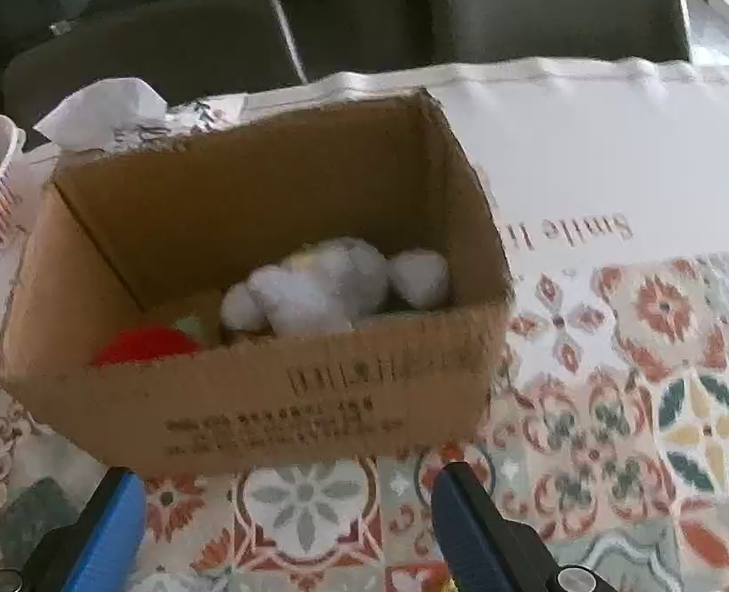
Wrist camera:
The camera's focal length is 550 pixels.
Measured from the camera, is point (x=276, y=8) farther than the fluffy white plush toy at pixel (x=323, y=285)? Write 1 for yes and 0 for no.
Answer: 1
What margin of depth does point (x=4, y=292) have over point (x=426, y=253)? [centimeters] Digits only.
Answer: 11
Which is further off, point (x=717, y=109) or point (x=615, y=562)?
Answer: point (x=717, y=109)
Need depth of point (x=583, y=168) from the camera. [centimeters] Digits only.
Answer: 46
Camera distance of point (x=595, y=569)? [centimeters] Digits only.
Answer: 27
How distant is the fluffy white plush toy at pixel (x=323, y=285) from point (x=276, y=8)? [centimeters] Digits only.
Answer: 39
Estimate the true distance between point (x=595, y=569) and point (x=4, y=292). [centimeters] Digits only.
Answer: 54
